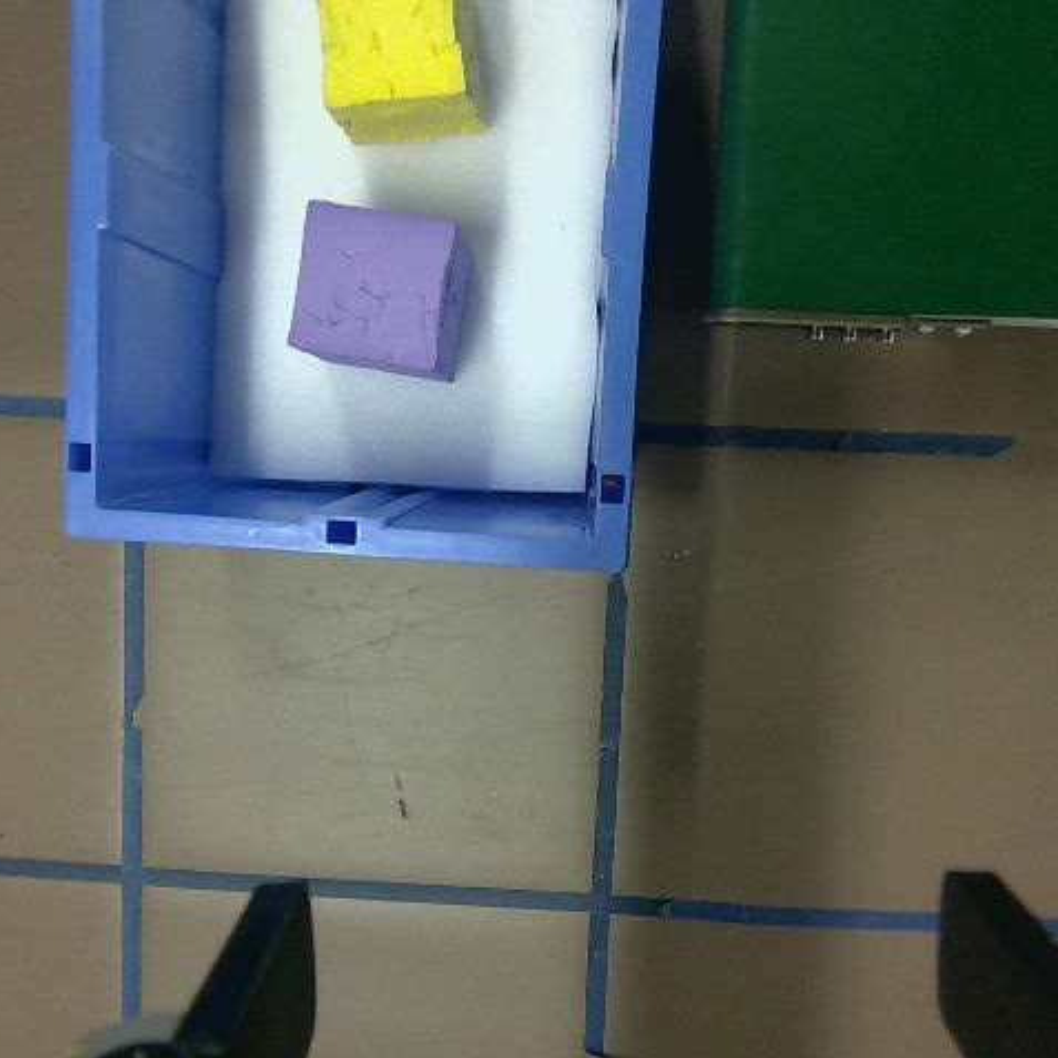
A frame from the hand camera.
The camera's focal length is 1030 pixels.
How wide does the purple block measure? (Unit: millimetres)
About 71 mm.
